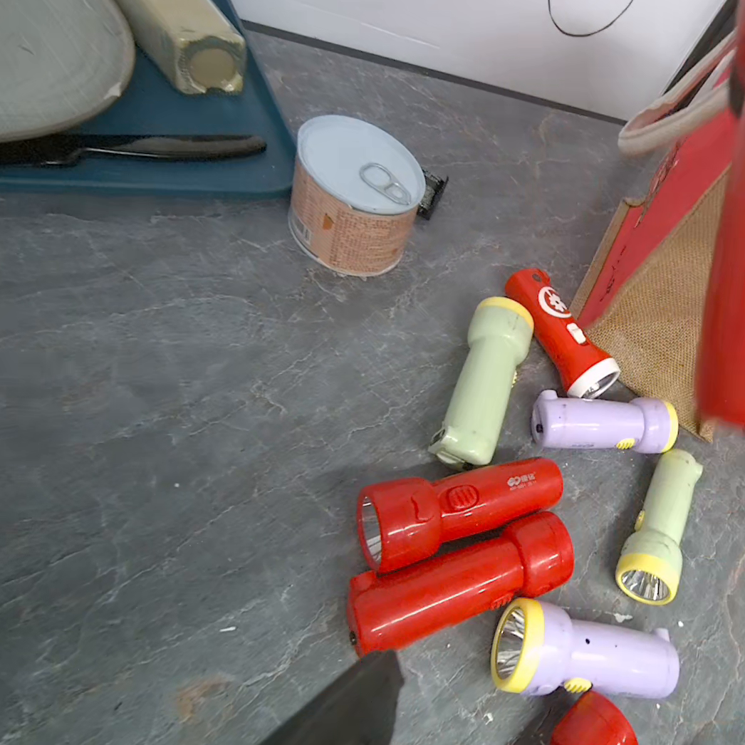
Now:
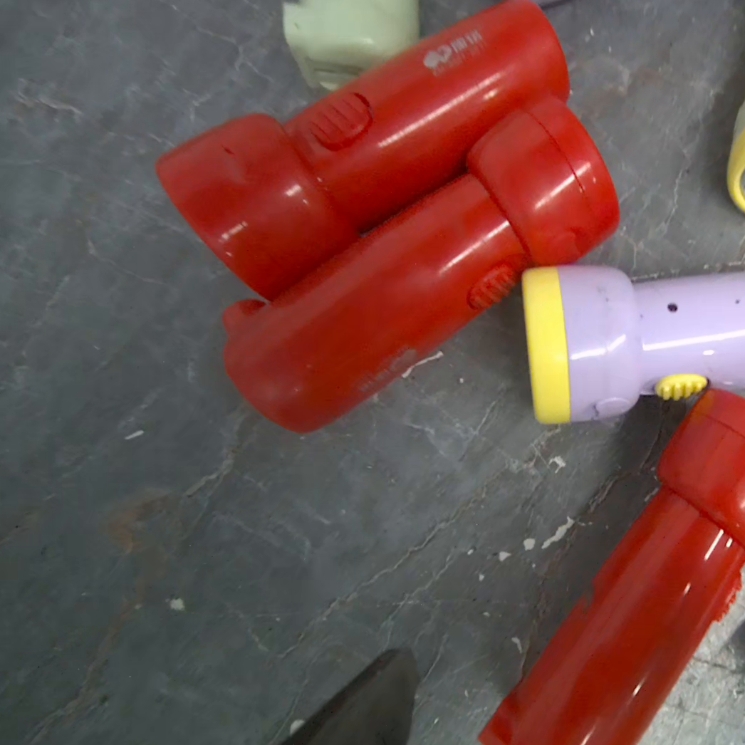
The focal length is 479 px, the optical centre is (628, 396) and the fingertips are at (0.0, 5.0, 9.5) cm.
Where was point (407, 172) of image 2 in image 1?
[479, 528]
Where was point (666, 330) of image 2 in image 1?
[582, 652]
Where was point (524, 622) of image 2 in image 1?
out of view
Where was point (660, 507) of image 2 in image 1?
out of view
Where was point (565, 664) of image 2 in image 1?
out of view
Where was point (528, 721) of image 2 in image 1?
out of view
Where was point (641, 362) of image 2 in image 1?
[567, 668]
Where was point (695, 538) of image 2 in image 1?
out of view
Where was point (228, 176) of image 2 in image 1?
[408, 512]
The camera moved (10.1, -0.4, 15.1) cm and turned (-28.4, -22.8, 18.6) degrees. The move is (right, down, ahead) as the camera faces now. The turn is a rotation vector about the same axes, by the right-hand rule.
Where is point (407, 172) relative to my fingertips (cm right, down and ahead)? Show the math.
Same point in image 1: (479, 528)
Lens distortion: small
Corrected for the turn = (479, 528) rotated by (28.4, 22.8, -18.6) degrees = (685, 294)
Parallax in x = 685 - 407 = 278 px
Pixels from centre = 685 - 628 = 57 px
Depth = (focal length * move right - pixels from centre * move ahead) / parallax = (479 * 10.1 - 57 * 15.1) / 278 = (4837.9 - 860.7) / 278 = 3977.2 / 278 = 14.3 cm
Right of the camera ~ -6.6 cm
Down from the camera ~ -6.3 cm
From the fingertips = (right, down, depth) - fingertips = (-6.6, -6.3, 14.3) - (0.0, 5.0, 9.5) = (-6.6, -11.3, 4.8) cm
Between the fingers? no
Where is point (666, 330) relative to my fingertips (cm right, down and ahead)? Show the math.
Same point in image 1: (582, 652)
Lens distortion: small
Corrected for the turn = (582, 652) rotated by (28.4, 22.8, -18.6) degrees = (815, 372)
Parallax in x = 815 - 666 = 149 px
Pixels from centre = 815 - 628 = 187 px
Depth = (focal length * move right - pixels from centre * move ahead) / parallax = (479 * 10.1 - 187 * 15.1) / 149 = (4837.9 - 2823.7) / 149 = 2014.2 / 149 = 13.5 cm
Right of the camera = (x - centre x) * depth / focal length = (666 - 628) * 13.5 / 479 = 1.1 cm
Down from the camera = (y - centre y) * depth / focal length = (330 - 396) * 13.5 / 479 = -1.9 cm
From the fingertips = (right, down, depth) - fingertips = (1.1, -1.9, 13.5) - (0.0, 5.0, 9.5) = (1.1, -6.9, 4.0) cm
Between the fingers? no
